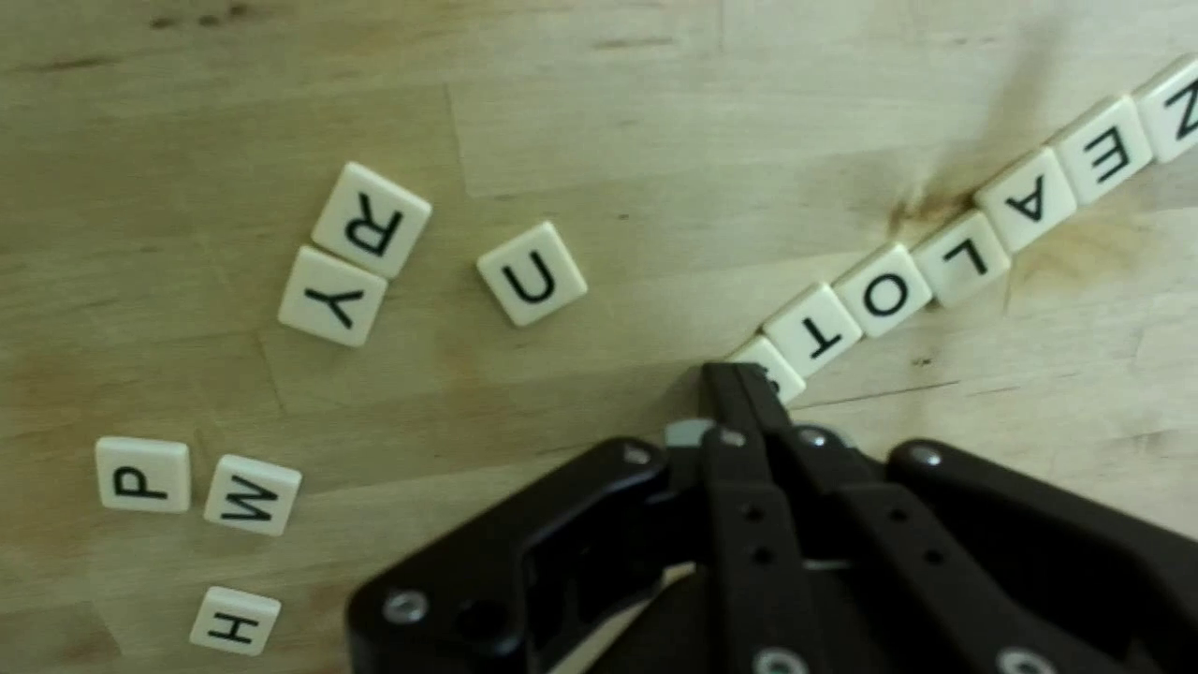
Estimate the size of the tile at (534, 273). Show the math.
Real size ≈ 1.9 cm
Edge pixels: (495, 295), (569, 255)
Apparent size = sqrt((569 - 495)^2 + (295 - 255)^2) = 84 px
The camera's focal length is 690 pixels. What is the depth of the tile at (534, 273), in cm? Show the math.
Depth = focal length * real size / apparent size = 690 * 1.9 / 84 = 15.6 cm
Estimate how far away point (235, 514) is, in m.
0.17
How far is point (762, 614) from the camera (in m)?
0.08
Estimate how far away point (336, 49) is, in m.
0.13
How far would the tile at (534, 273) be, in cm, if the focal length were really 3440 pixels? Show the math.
Depth = focal length * real size / apparent size = 3440 * 1.9 / 84 = 77.8 cm
